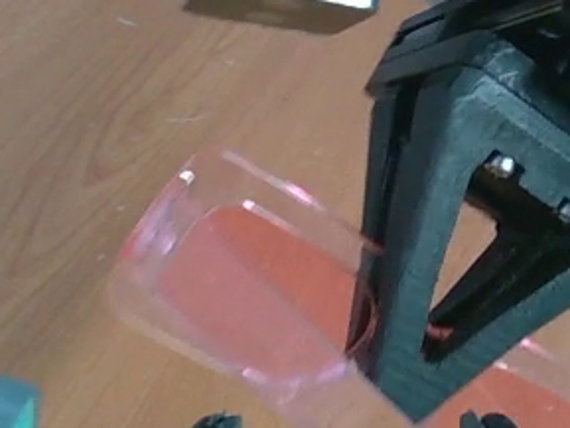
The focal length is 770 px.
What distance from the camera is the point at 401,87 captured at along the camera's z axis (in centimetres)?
19.5

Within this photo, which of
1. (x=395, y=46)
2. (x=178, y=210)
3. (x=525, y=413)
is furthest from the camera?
(x=395, y=46)

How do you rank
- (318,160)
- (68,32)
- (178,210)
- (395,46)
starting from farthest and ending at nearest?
(68,32) → (318,160) → (395,46) → (178,210)

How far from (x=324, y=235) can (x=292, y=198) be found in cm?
1.1

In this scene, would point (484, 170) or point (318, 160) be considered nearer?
point (484, 170)

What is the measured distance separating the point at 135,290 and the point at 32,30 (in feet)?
1.349

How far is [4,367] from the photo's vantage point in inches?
14.40

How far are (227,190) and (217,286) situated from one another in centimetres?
2.1

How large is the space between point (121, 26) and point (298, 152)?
162 millimetres

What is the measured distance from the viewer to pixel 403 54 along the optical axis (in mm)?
204

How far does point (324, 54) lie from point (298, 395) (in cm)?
42.5

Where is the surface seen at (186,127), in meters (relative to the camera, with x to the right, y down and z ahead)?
(-0.061, -0.055, 0.491)

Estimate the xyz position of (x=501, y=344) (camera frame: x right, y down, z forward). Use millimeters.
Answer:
(51, 31, 180)

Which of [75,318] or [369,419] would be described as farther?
[75,318]

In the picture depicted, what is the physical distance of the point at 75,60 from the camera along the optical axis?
51.4 centimetres

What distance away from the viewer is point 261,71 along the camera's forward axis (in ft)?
1.771

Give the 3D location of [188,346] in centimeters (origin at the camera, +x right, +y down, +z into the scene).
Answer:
(-2.0, 2.8, 16.9)

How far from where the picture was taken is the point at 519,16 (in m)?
0.163

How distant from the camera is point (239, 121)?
504 millimetres

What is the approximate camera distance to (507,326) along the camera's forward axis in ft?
0.588

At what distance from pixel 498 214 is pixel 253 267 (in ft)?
0.234

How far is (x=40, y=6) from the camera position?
543 millimetres

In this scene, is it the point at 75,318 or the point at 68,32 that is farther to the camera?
the point at 68,32
